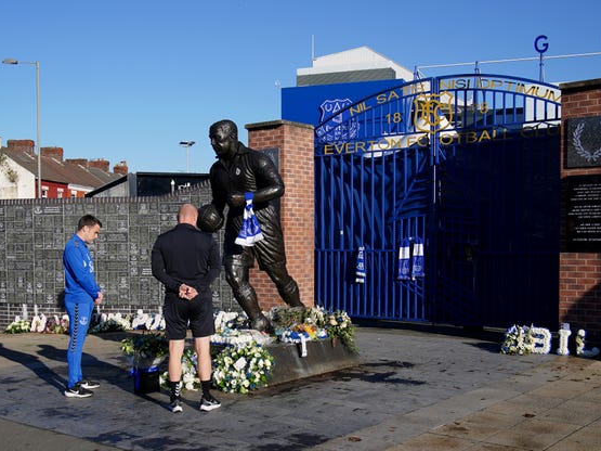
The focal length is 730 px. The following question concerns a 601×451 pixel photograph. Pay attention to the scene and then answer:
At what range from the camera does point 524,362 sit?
8709mm

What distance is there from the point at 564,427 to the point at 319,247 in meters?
7.12

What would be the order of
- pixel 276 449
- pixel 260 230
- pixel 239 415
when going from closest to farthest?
pixel 276 449 < pixel 239 415 < pixel 260 230

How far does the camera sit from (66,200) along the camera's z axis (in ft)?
43.8

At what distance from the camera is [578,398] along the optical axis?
22.2ft

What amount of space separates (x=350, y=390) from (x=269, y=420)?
1.33 metres

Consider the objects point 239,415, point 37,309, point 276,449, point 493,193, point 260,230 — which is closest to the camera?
point 276,449

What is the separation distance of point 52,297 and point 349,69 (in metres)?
17.8

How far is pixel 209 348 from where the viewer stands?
685cm

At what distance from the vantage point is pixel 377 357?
29.8 feet

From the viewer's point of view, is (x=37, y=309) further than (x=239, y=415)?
Yes

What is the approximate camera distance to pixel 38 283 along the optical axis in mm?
13681

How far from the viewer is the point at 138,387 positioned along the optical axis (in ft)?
22.8

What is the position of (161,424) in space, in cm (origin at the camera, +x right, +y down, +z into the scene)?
(-111, 160, 588)

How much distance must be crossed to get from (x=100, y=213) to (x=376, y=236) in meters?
4.98

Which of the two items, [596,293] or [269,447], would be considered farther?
[596,293]

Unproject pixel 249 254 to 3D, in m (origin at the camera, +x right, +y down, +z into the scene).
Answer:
(-0.56, 0.31, 7.97)

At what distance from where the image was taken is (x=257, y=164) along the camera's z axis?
305 inches

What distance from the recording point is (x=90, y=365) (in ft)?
28.7

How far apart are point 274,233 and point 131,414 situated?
2623mm

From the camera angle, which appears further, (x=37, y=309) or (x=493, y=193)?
(x=37, y=309)

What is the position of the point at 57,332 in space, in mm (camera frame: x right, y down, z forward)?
(-4175, 1836, 12604)

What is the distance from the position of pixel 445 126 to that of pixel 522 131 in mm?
1215
